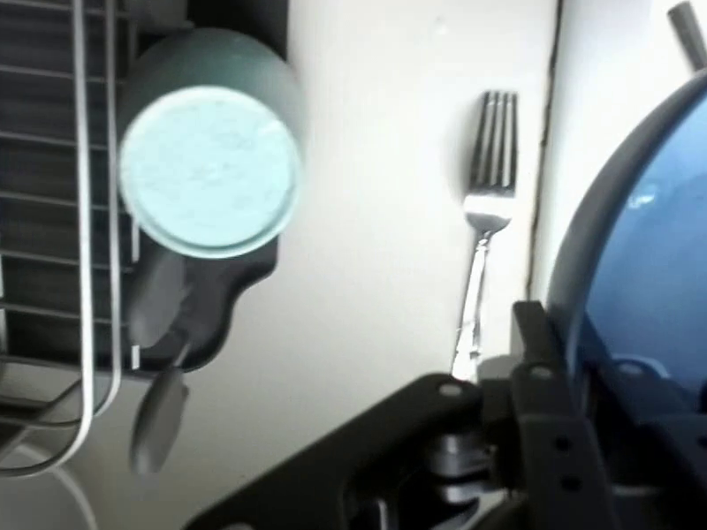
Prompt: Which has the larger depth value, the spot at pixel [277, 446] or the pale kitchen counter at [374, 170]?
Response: The spot at pixel [277, 446] is further.

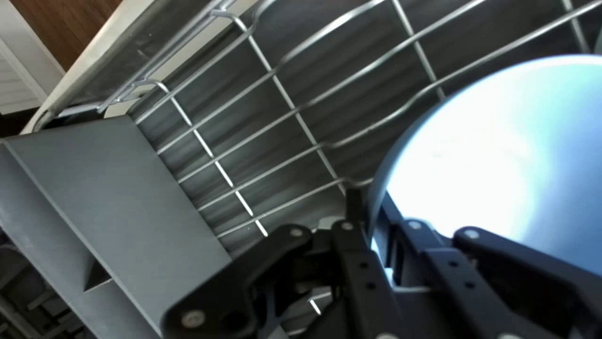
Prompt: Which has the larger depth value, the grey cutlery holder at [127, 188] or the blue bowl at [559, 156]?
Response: The grey cutlery holder is further.

